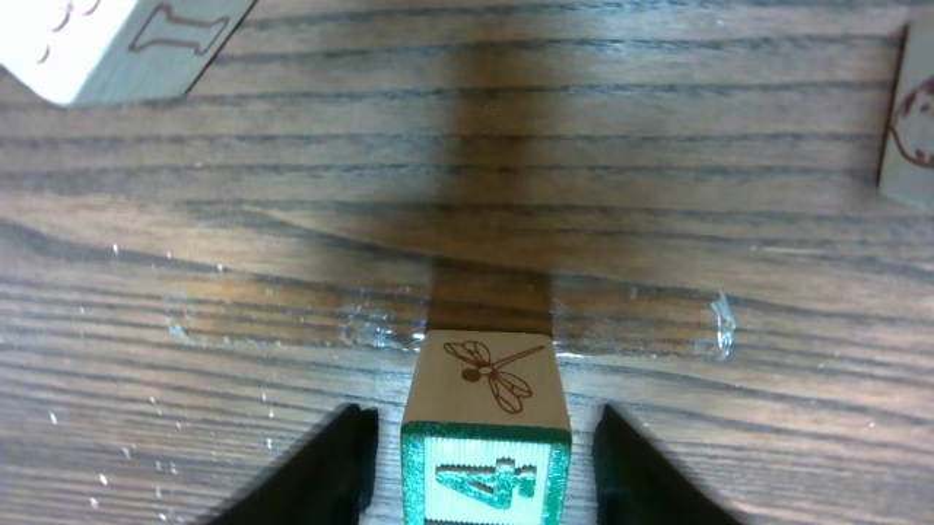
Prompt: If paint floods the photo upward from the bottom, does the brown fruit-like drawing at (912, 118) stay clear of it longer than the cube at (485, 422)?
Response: yes

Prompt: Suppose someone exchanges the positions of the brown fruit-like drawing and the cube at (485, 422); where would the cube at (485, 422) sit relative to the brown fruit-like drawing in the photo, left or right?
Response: right

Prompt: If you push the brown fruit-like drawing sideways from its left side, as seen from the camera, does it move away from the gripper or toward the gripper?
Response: away from the gripper

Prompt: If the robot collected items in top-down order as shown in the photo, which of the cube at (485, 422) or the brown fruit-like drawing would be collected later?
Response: the cube

